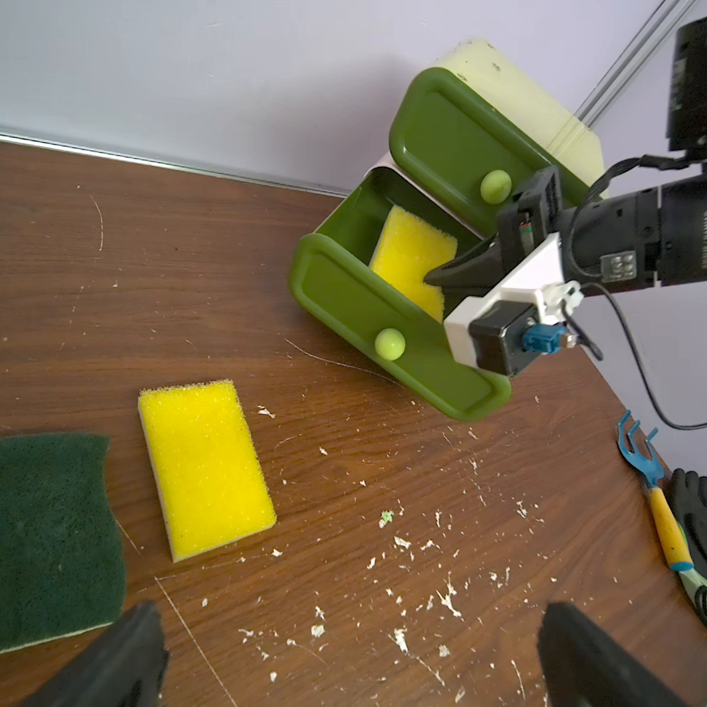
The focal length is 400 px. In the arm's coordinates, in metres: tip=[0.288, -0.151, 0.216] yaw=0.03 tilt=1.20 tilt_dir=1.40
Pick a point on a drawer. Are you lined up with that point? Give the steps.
Drawer: pixel (359, 306)
Spot straight below the gripper: (202, 679)
Offset right in the image ≈ 0.054 m
Offset up in the image ≈ 0.219 m
Image right, in the arm's axes = (cos(yaw), sin(yaw)) = (cos(0.03), sin(0.03)) = (1.000, 0.030)
Image up, in the arm's axes = (-sin(yaw), cos(yaw)) = (-0.030, 1.000)
Move = offset right · image right + offset up · image up = 0.054 · (1.000, 0.030) + 0.219 · (-0.030, 1.000) = (0.047, 0.221) m
Target = tip + move = (0.288, -0.151) + (0.047, 0.221) = (0.335, 0.070) m
Length of the move = √(0.047² + 0.221²) = 0.226 m
Lined up (within 0.02 m)? 0.226 ≥ 0.02, so no
